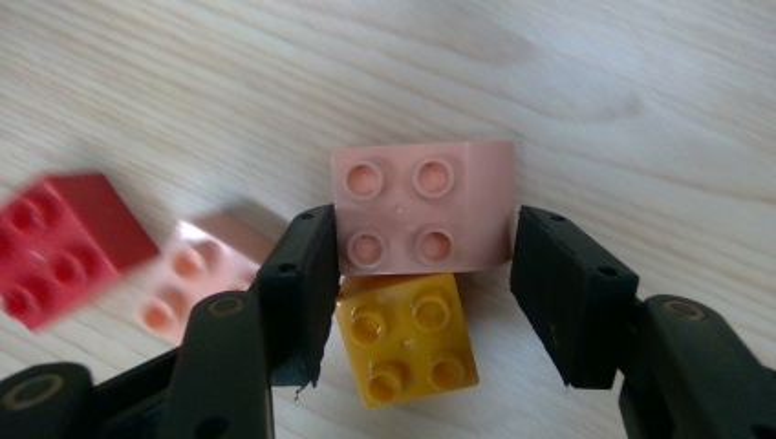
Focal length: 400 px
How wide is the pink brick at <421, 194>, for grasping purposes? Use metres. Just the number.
0.029
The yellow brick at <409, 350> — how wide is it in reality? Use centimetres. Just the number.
2.7
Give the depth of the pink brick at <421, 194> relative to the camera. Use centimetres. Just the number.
8.4
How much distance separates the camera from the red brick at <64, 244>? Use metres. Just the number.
0.102
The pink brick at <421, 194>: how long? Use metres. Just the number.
0.041
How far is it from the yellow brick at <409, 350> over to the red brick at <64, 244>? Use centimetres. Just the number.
9.2
